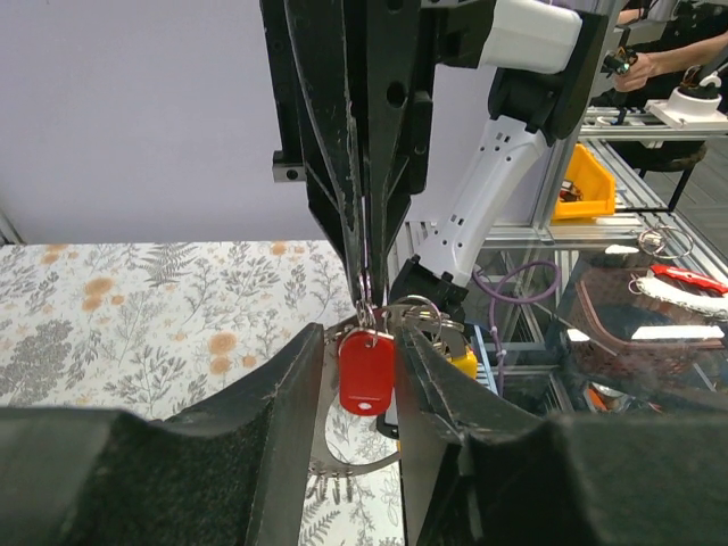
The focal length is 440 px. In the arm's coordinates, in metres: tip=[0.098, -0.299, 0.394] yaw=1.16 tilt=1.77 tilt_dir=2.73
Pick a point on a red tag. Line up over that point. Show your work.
Red tag: at (365, 361)
Where the gripper would land: (356, 390)
Offset right in the image ≈ 0.004 m
Offset up in the image ≈ 0.007 m
Image right, in the arm's axes = (cos(yaw), sin(yaw)) = (cos(1.16), sin(1.16)) = (0.399, 0.917)
Image up, in the arm's axes = (-sin(yaw), cos(yaw)) = (-0.917, 0.399)
Move = offset right × image right + offset up × image up = 0.004 × (0.399, 0.917) + 0.007 × (-0.917, 0.399) = (-0.005, 0.006) m
Target = tip + move = (0.098, -0.299) + (-0.005, 0.006) = (0.093, -0.293) m
Length of the move = √((-0.005)² + 0.006²) = 0.008 m
Lined up before the move (within 0.02 m)? 0.008 < 0.02, so yes
